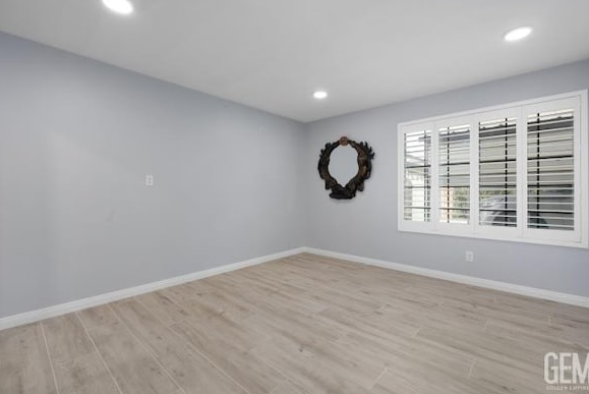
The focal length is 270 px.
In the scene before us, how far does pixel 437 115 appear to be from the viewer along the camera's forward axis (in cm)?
380

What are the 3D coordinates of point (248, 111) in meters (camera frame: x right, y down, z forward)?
(-0.75, -1.41, 4.47)

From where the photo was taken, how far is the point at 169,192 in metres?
3.50

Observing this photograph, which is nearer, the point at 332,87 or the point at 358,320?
the point at 358,320

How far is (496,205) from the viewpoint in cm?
335

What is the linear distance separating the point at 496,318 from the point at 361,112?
3.43 metres

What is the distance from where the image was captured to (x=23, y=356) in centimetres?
203

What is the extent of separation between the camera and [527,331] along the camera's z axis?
7.67ft

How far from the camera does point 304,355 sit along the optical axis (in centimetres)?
202

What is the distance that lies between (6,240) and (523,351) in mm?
4383

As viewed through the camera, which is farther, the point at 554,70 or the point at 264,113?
the point at 264,113

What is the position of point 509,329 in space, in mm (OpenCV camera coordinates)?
(1893, 1166, 2375)

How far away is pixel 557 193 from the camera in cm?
296

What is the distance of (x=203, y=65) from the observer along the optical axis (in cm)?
303

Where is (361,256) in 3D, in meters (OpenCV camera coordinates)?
(1.15, 1.01, 4.63)

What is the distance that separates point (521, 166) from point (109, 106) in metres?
4.75

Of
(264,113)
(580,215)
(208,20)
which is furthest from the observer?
(264,113)

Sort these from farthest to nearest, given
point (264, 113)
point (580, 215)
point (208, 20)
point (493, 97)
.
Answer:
point (264, 113), point (493, 97), point (580, 215), point (208, 20)

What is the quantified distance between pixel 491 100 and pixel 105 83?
4.57 metres

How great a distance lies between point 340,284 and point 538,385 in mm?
2089

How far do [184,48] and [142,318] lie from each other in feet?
8.71

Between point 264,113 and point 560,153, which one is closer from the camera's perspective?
point 560,153

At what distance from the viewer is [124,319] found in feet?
8.57
